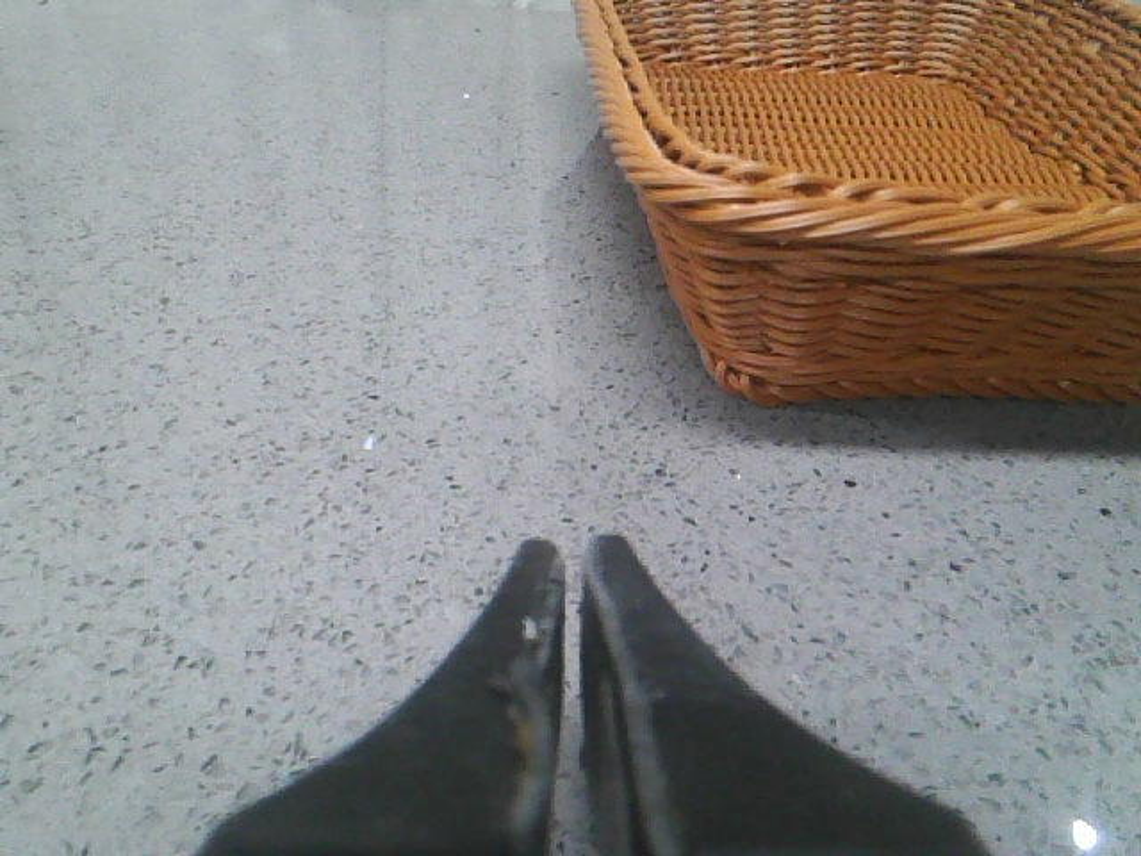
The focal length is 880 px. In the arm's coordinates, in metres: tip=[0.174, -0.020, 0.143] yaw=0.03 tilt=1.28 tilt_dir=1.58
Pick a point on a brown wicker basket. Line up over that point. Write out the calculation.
Brown wicker basket: pixel (858, 268)
Going straight down, the gripper lands at: (541, 793)
Gap right in the image ≈ 0.058 m
Gap up in the image ≈ 0.085 m
Image right, in the arm's axes = (cos(yaw), sin(yaw)) = (cos(0.03), sin(0.03)) = (1.000, 0.030)
Image up, in the arm's axes = (-sin(yaw), cos(yaw)) = (-0.030, 1.000)
Move = gap right · image right + gap up · image up = 0.058 · (1.000, 0.030) + 0.085 · (-0.030, 1.000) = (0.055, 0.087) m
Goal = tip + move = (0.174, -0.020) + (0.055, 0.087) = (0.229, 0.067) m
Length of the move = √(0.055² + 0.087²) = 0.103 m
Already lined up (within 0.02 m)? 0.103 ≥ 0.02, so no
